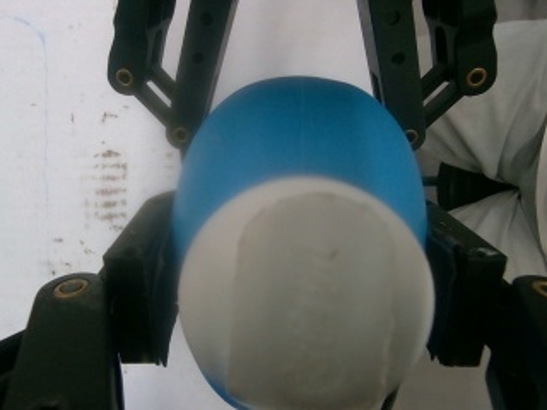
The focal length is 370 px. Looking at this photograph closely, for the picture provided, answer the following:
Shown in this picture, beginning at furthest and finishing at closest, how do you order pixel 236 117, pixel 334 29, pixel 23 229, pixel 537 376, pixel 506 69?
pixel 506 69 > pixel 23 229 > pixel 334 29 > pixel 236 117 > pixel 537 376

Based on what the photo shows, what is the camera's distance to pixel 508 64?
41.3cm

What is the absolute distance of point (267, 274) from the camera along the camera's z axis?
0.066m

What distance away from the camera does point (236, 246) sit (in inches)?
2.64

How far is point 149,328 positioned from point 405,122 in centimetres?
9.0

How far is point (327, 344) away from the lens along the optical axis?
67 mm

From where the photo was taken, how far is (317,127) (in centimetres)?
7.7

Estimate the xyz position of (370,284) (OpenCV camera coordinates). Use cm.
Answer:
(1.7, 1.4, 6.7)

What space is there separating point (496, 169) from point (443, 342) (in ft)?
1.520

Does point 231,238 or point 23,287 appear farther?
point 23,287

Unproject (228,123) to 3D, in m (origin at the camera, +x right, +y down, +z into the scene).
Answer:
(-0.010, -0.018, 0.083)

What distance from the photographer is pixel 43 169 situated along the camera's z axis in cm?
32.6

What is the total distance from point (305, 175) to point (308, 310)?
2.4 cm

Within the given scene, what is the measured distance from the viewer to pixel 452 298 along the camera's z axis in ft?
0.258

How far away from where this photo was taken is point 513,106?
419mm

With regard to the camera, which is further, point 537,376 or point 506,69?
point 506,69

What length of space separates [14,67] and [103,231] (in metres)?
0.168
